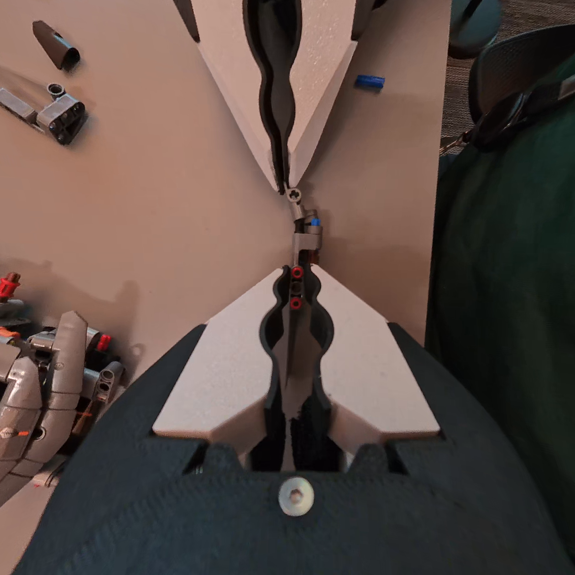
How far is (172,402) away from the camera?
0.07 meters

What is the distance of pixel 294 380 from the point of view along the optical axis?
16.9 cm

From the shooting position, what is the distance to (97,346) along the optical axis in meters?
0.16

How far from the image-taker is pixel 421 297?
6.76 inches

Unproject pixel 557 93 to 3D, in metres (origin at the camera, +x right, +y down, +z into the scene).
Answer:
(0.124, -0.088, 0.129)

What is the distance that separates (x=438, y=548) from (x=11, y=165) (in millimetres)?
240

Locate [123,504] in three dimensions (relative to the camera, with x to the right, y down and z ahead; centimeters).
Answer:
(-2.9, 3.9, 5.1)

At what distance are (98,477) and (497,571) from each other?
69 mm

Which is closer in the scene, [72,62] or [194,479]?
[194,479]

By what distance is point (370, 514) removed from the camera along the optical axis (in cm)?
4.5

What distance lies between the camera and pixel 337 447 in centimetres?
15.3

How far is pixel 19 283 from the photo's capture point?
0.15 meters

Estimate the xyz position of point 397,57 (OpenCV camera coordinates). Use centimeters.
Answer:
(6.7, -13.7, 17.5)

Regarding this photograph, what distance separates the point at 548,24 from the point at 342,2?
1494 millimetres

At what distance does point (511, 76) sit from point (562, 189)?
0.20 meters

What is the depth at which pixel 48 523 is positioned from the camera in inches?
1.95

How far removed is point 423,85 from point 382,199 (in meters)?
0.07

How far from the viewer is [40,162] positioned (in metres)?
0.17

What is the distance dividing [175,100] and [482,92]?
9.79 inches
